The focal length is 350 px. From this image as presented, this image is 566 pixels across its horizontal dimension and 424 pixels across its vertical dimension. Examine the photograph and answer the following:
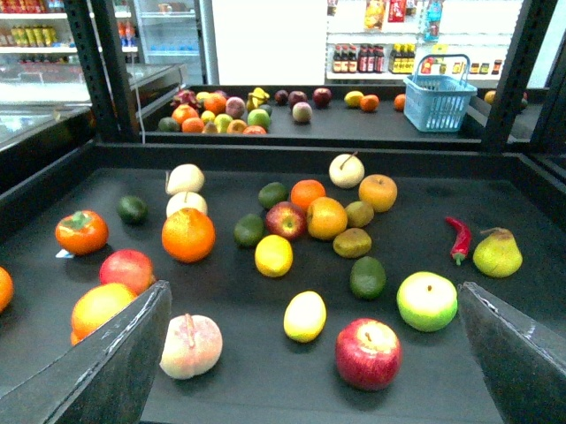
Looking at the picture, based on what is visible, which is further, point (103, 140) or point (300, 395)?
point (103, 140)

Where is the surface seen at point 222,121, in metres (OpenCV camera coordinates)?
(-0.228, -0.356, 1.321)

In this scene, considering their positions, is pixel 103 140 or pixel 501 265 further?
pixel 103 140

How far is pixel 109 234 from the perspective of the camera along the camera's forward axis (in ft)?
2.464

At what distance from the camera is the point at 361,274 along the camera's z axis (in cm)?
58.9

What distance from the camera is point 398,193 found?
0.906 meters

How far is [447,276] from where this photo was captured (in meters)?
0.633

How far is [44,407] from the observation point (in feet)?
0.189

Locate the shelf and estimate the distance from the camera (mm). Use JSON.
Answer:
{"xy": [416, 239], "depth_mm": 734}

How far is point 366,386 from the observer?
422 mm

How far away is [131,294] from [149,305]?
0.461m

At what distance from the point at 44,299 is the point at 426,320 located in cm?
61.6

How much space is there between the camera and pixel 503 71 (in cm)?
94.8

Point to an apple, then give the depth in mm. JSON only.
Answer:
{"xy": [368, 354], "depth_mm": 419}

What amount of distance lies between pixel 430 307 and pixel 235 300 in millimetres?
303

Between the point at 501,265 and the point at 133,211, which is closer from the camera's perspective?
the point at 501,265

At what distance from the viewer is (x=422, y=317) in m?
0.502

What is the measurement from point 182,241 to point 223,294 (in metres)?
0.125

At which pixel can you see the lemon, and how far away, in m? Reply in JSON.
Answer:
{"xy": [305, 317], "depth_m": 0.505}

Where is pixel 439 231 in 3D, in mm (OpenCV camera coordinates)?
(339, 34, 760)
